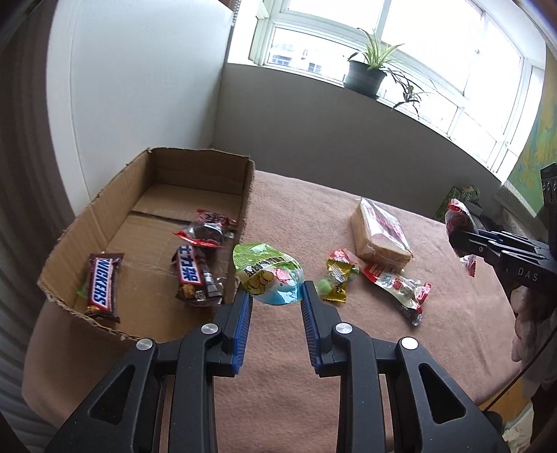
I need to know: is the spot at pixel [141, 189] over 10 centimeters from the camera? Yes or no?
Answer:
Yes.
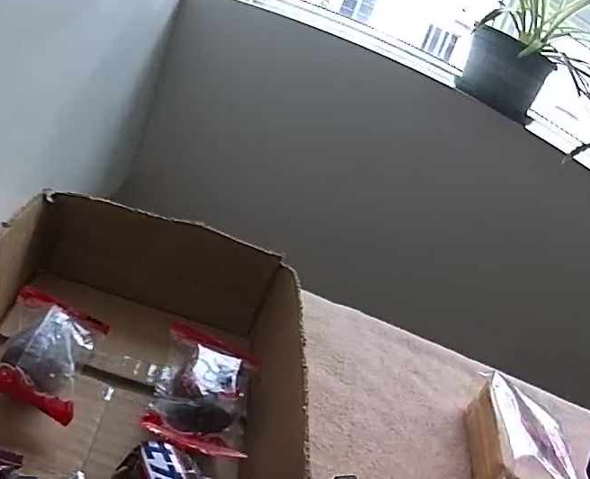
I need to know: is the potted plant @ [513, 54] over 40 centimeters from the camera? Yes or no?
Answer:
Yes.
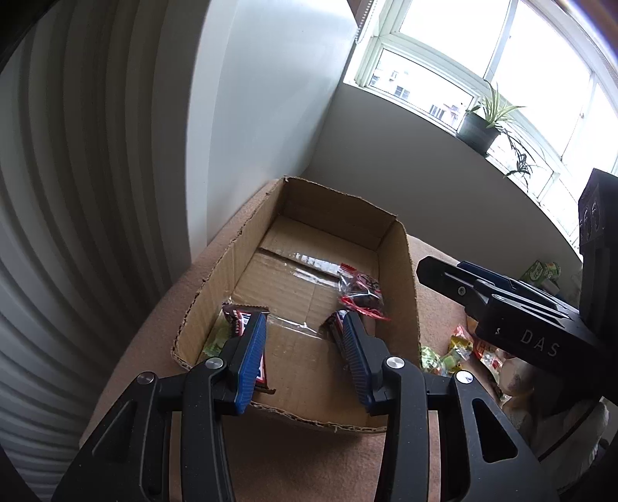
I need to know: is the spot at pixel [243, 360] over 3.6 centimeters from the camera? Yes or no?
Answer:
Yes.
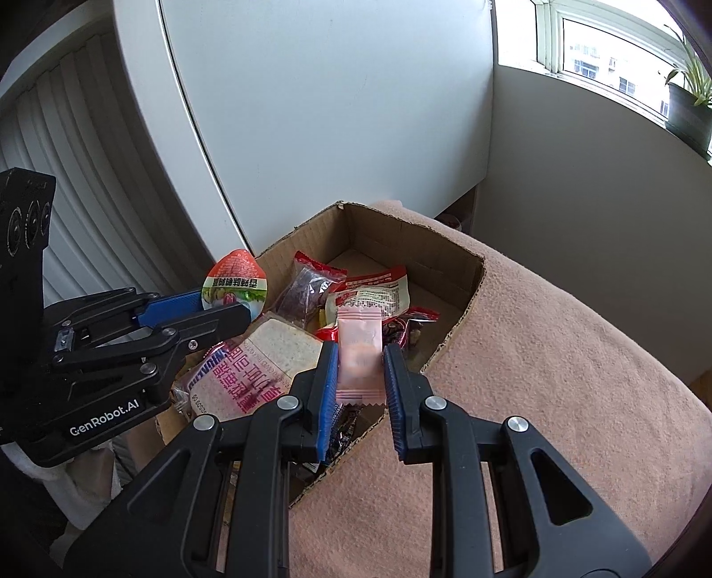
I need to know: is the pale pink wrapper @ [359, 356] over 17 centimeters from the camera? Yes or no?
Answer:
No.
